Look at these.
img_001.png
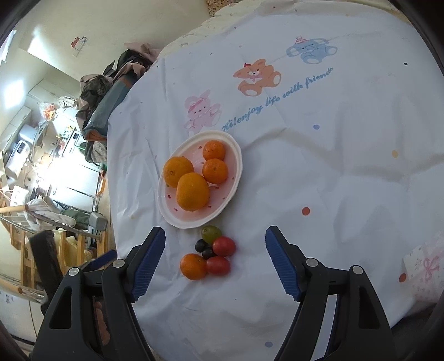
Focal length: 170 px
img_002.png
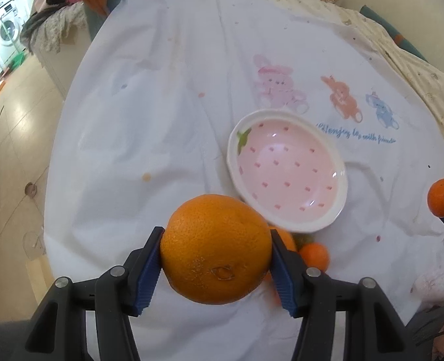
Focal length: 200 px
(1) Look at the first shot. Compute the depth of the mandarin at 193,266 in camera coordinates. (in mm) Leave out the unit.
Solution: 237
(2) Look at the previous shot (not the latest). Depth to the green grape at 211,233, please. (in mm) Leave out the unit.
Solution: 254
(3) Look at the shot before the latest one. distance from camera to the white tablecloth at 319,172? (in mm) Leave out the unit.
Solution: 201
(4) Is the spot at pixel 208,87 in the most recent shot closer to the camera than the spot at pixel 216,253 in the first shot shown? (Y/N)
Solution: N.
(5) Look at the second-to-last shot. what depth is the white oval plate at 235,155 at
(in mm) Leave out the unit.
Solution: 285
